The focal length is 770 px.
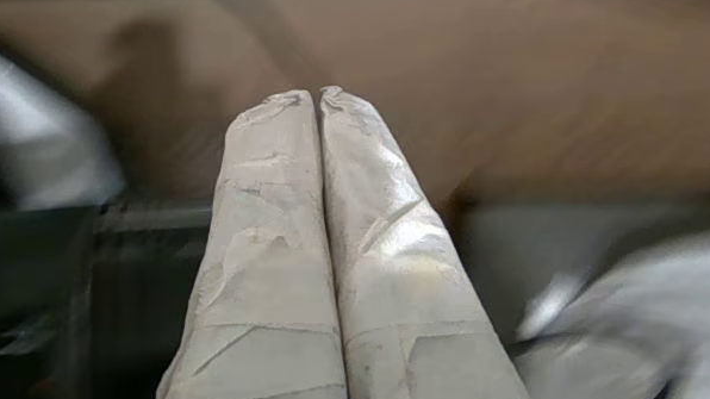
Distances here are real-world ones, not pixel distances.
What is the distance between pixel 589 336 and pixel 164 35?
1.919 feet

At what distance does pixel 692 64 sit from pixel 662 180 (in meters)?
0.171

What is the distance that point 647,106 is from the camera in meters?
1.112

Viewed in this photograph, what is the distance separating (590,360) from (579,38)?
0.483 meters

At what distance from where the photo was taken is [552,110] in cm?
108.3

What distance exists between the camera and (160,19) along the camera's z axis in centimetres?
91.5

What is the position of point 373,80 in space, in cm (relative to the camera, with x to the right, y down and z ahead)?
(2.0, -15.7, 100.6)

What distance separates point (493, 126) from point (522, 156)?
0.065m

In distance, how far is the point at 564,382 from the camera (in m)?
0.744

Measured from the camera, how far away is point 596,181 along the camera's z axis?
1149 mm

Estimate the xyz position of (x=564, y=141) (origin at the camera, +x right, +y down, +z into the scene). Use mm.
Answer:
(284, -83, 1108)

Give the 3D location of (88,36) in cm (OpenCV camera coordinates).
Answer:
(-33.1, -20.3, 90.4)

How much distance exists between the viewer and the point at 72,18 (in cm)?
89.1

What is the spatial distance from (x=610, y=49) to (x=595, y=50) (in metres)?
0.021

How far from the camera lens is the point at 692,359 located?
0.683 m

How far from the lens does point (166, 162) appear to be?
0.994m

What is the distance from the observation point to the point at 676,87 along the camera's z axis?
3.638 feet

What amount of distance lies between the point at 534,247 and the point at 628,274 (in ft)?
0.384
